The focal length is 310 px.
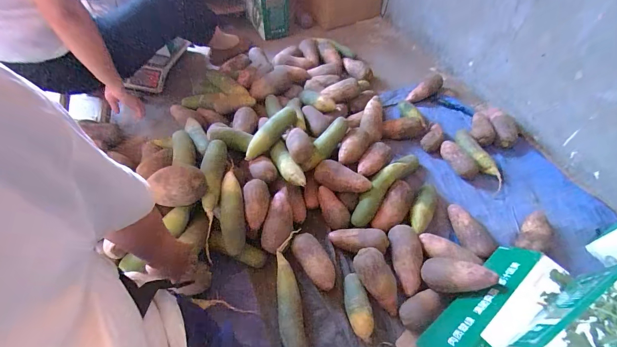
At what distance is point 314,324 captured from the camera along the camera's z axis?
701 millimetres

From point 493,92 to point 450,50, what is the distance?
345 millimetres

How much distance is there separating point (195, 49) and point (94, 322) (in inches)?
48.43

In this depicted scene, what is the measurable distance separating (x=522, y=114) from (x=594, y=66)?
0.219 meters

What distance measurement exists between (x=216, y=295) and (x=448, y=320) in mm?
508

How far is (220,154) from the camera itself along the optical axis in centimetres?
80.5

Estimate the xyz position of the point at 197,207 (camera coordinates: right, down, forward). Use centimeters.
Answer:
(-25.7, 7.9, 71.1)

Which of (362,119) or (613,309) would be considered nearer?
(613,309)

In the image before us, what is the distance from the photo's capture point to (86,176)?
0.210m

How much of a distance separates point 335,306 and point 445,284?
0.830 feet

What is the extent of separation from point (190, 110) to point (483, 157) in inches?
37.47

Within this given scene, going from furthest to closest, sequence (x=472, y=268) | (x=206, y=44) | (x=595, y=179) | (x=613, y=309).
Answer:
(x=206, y=44)
(x=595, y=179)
(x=472, y=268)
(x=613, y=309)

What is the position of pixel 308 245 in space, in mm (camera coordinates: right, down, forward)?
(0, 178, 761)

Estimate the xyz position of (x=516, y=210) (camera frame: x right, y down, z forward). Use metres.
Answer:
(0.595, 0.107, 0.874)

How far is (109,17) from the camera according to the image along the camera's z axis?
2.978 ft

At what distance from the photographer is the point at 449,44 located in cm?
137.1

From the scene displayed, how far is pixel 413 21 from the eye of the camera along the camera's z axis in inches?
57.92

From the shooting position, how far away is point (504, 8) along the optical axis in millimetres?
1024

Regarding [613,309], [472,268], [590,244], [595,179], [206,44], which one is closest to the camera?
[613,309]

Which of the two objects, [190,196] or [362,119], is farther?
[362,119]

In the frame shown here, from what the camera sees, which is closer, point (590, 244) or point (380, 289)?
point (380, 289)

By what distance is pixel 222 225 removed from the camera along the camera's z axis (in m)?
0.769

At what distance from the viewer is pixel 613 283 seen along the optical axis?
46.8 centimetres
